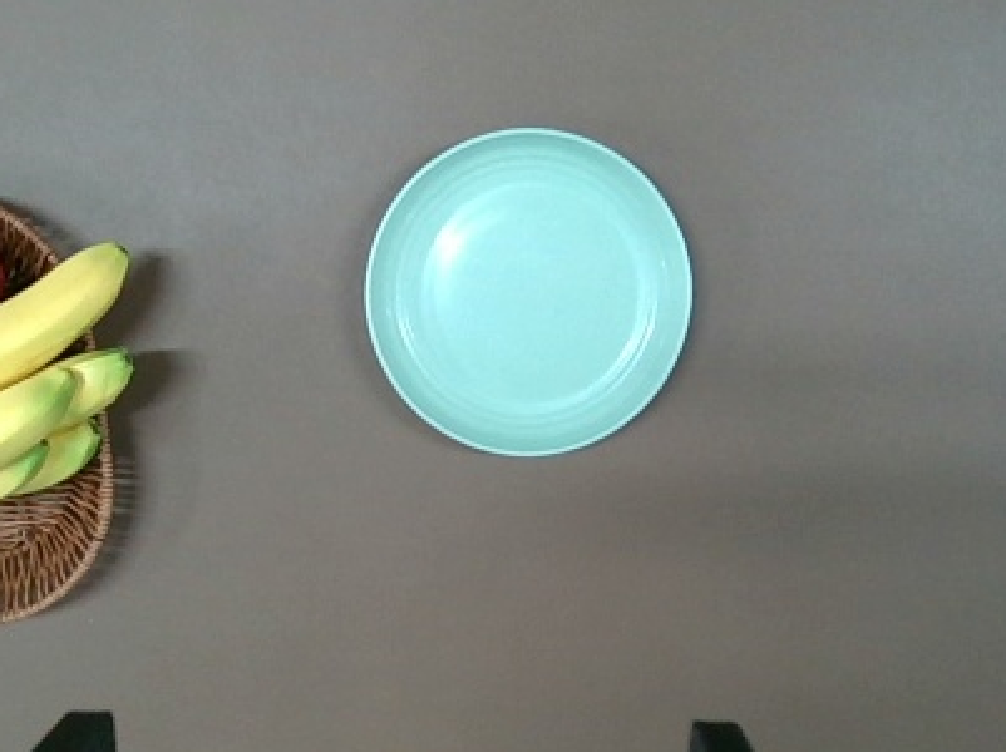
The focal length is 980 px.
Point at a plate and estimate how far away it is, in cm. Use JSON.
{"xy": [525, 261], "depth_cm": 60.9}
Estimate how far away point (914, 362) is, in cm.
61.9
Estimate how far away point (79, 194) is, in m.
0.615
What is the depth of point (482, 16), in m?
0.592
